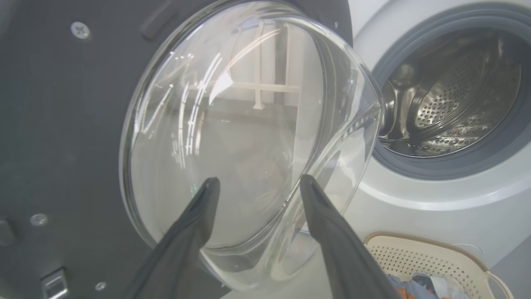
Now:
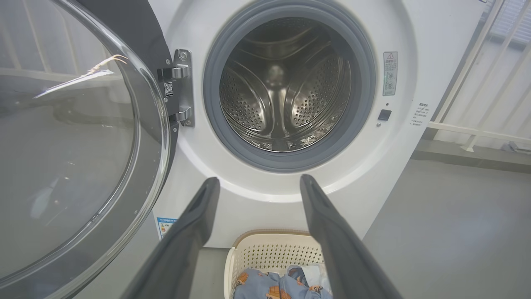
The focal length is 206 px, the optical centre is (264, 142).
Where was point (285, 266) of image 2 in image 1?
[406, 272]
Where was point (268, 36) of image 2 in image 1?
hidden
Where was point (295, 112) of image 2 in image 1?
[421, 112]
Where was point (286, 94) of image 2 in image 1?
[415, 94]
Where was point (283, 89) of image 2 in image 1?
[412, 88]
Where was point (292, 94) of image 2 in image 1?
[422, 94]
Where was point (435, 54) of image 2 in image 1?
out of view
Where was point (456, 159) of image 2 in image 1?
out of view
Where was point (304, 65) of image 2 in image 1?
[439, 63]
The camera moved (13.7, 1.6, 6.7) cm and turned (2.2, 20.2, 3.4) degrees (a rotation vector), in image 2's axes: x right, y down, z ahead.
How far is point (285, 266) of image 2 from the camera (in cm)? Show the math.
Same point in image 1: (406, 272)
Lens distortion: too large to triangulate
Estimated depth ≈ 54.1 cm
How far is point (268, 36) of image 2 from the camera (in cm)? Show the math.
Same point in image 1: hidden, so can't triangulate
Estimated depth ≈ 58.1 cm
